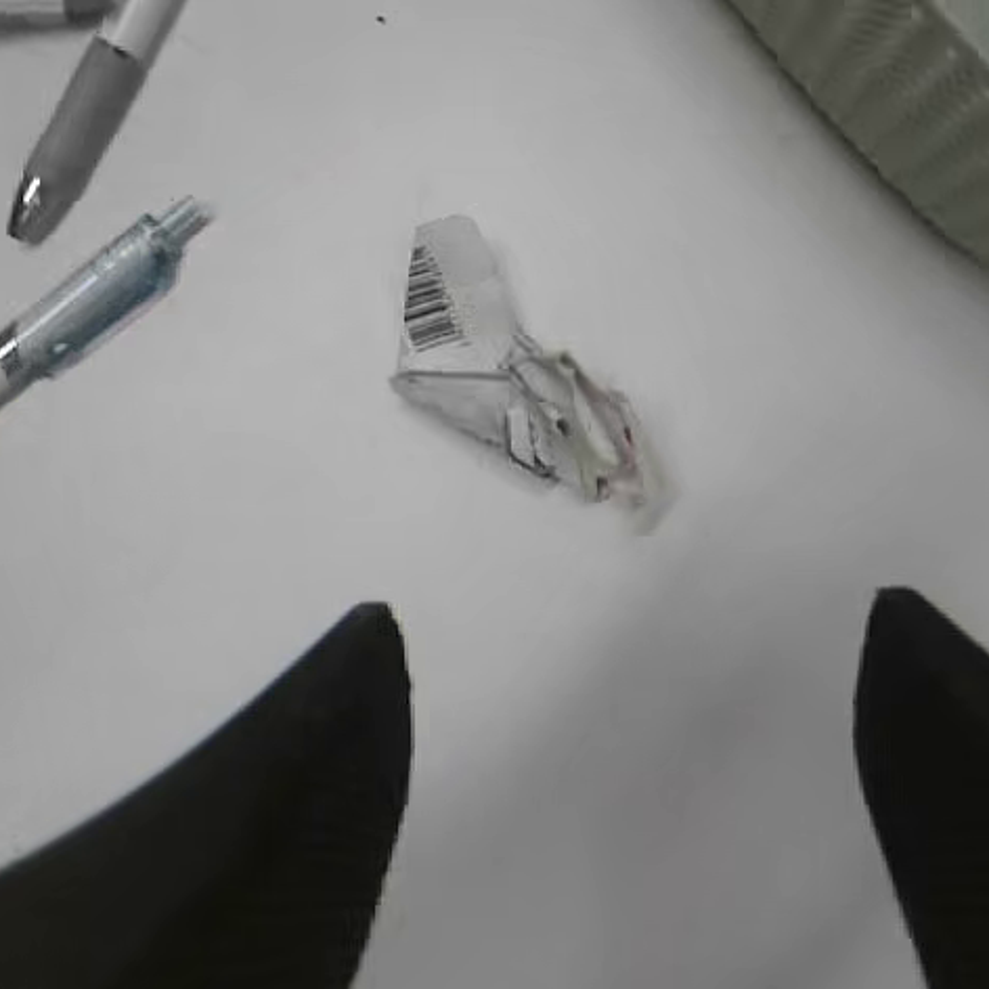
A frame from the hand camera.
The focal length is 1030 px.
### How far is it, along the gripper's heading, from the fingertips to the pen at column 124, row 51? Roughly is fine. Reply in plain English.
I'd say 0.18 m.

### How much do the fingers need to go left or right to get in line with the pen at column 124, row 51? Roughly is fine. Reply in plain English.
Looks like 0.12 m left.

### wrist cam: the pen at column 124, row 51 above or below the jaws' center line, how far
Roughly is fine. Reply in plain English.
Offset is 0.06 m up.

